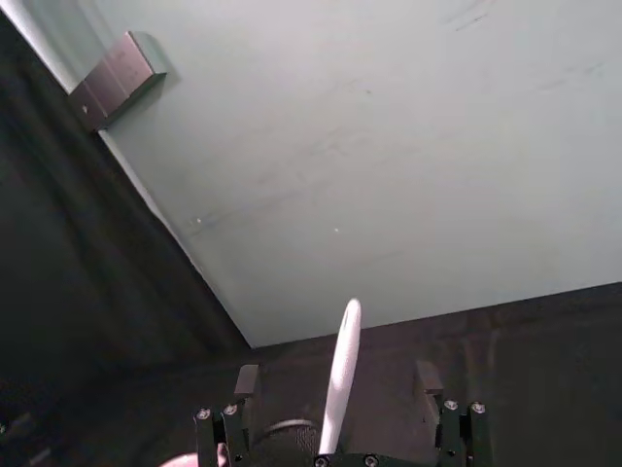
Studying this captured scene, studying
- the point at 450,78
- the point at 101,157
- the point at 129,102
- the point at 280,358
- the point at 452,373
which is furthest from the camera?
the point at 101,157

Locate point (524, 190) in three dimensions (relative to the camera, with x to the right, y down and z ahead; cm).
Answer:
(34.8, -7.1, 61.9)

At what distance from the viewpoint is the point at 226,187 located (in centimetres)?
84.5

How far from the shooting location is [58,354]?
824 millimetres

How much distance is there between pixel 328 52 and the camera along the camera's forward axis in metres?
0.636

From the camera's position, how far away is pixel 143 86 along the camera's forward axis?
2.530 ft

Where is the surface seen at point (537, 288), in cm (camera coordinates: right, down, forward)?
(41.1, 9.8, 68.7)

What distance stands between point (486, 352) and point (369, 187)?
1.392 feet

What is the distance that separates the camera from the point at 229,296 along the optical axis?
1003 millimetres

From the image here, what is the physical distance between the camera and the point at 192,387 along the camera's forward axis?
564 millimetres

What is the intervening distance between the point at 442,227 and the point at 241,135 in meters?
0.430

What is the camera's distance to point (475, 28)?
54.7 centimetres

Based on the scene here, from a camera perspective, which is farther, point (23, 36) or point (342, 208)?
point (23, 36)

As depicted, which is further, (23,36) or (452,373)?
(23,36)

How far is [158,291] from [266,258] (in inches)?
11.68

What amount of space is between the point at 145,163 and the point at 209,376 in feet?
1.840

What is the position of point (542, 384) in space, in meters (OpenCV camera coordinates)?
(0.178, 0.116, 0.291)

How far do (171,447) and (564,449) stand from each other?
416 millimetres

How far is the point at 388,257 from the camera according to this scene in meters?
0.773

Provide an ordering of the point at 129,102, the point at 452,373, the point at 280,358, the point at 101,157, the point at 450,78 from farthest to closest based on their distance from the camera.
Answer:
the point at 101,157 → the point at 129,102 → the point at 450,78 → the point at 280,358 → the point at 452,373

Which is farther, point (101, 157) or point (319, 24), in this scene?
point (101, 157)

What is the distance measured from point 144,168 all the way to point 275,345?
0.596 m

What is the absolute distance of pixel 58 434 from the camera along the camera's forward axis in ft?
2.177
